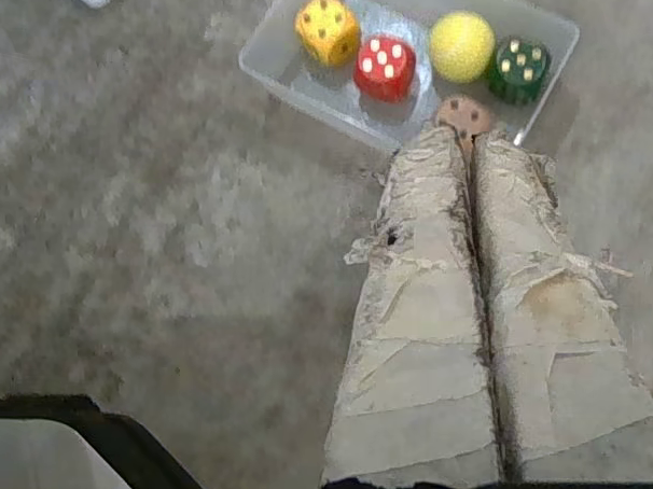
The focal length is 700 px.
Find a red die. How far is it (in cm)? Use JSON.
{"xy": [386, 60], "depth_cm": 64.1}
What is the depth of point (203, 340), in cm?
64.0
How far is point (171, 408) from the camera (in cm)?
62.6
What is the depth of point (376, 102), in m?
0.688
